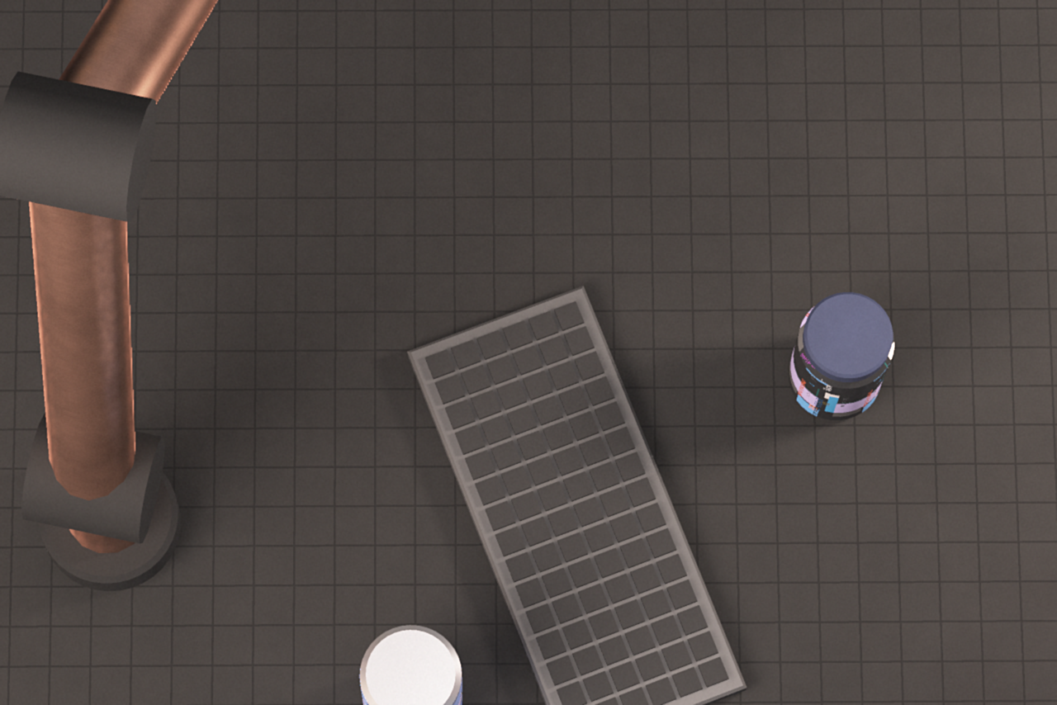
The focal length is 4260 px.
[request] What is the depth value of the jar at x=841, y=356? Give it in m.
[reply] Around 2.82 m.
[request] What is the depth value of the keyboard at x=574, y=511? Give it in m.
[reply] Around 2.90 m.
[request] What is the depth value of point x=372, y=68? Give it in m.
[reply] Around 2.99 m.
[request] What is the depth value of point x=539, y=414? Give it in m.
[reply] Around 2.91 m.
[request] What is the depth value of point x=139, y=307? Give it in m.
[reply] Around 2.94 m.
